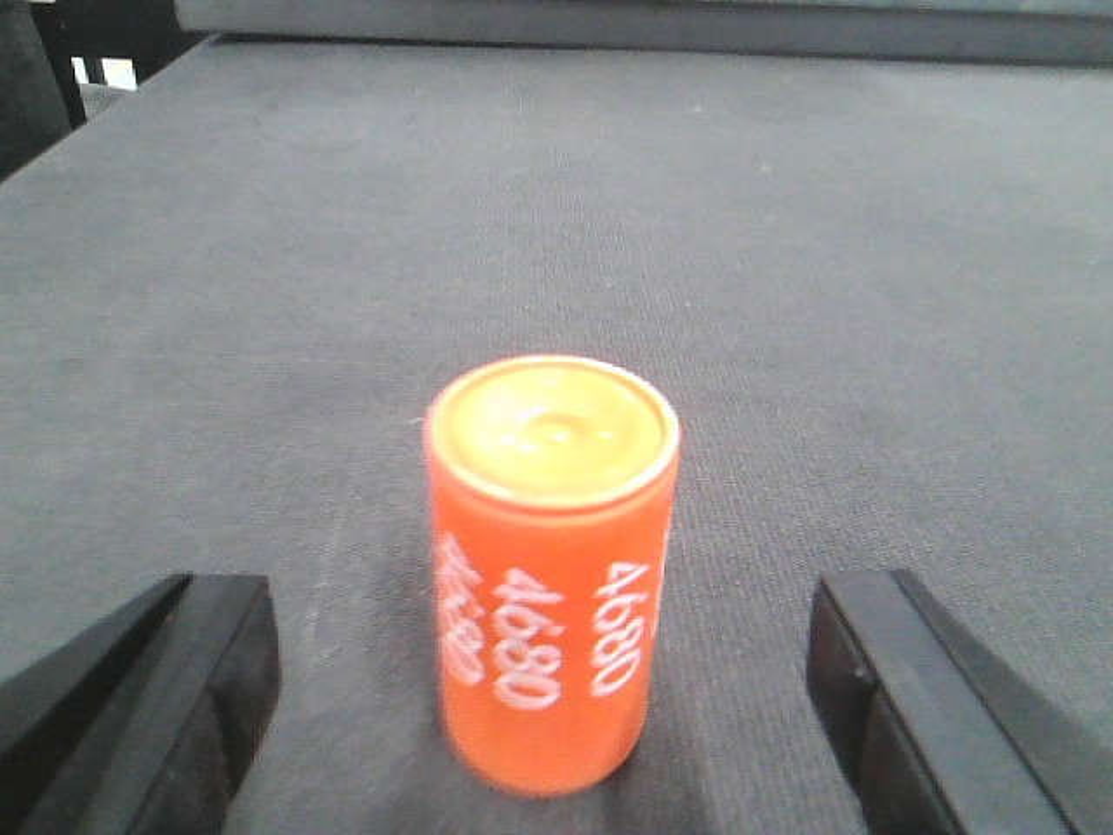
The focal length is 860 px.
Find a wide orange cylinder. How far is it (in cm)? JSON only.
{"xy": [550, 451], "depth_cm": 15.7}
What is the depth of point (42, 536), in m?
0.227
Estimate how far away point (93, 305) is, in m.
0.327
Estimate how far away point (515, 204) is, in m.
0.444
